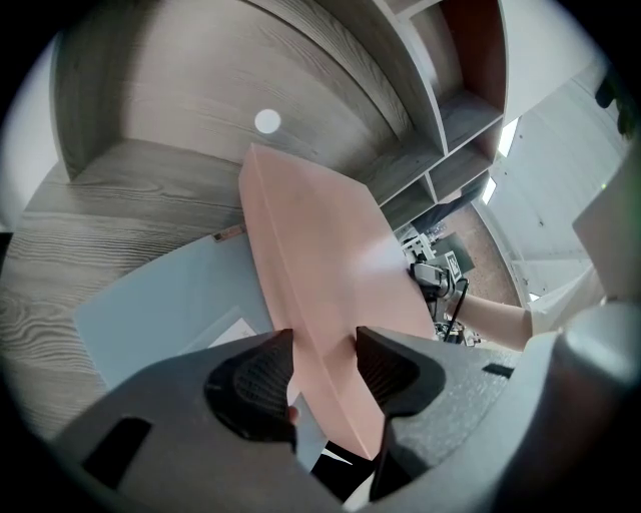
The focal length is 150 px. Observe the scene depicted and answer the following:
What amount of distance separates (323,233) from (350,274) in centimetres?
4.0

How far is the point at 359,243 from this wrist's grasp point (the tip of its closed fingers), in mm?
76

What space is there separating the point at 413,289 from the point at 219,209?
12.02 inches

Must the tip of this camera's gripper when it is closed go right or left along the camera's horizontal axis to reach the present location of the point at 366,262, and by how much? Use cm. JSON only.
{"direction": "right", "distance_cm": 3.3}

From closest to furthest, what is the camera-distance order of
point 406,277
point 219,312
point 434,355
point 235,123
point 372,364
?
point 434,355
point 372,364
point 219,312
point 406,277
point 235,123

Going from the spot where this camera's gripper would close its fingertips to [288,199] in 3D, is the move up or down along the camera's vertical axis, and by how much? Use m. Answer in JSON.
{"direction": "up", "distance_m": 0.098}

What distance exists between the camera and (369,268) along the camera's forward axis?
0.450ft

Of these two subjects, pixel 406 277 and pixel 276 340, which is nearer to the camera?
pixel 276 340

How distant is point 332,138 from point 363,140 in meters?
0.086

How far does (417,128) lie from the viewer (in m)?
0.282

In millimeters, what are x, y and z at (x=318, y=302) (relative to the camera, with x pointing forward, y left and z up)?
(101, 2, -33)

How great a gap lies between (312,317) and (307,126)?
0.356 meters

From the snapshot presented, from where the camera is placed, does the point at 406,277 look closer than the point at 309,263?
No

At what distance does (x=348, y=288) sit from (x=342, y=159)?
380mm

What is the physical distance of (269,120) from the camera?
8.98 inches

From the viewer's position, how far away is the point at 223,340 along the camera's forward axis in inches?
3.93

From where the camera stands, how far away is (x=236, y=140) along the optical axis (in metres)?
0.239

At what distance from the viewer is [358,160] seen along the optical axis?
0.383 meters

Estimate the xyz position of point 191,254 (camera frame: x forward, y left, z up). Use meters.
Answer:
(0.112, 0.118, -0.001)

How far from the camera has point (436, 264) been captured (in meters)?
0.279

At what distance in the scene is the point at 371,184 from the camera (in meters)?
0.402

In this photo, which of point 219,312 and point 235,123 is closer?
point 219,312

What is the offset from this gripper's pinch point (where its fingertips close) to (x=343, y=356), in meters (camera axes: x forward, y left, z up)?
(-0.016, -0.006, -0.018)

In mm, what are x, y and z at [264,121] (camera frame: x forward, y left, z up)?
(227, 112, 258)

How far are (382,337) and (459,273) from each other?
0.348m

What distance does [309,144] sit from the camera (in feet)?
0.999

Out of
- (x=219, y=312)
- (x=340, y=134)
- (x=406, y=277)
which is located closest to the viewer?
(x=219, y=312)
